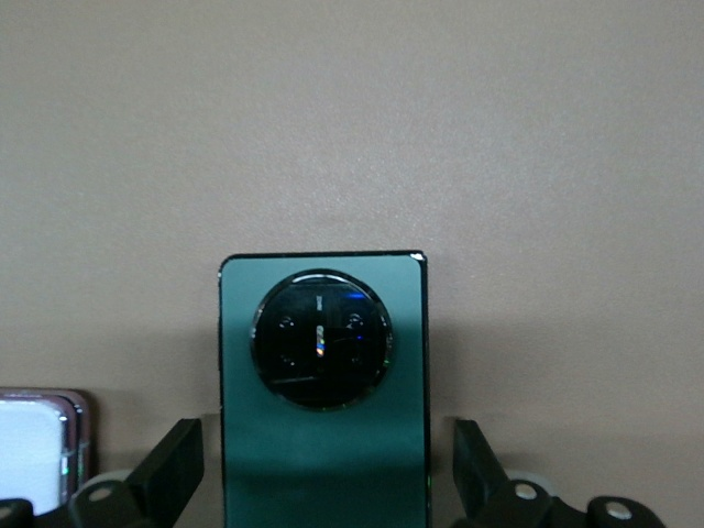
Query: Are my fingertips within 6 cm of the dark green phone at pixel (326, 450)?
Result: Yes
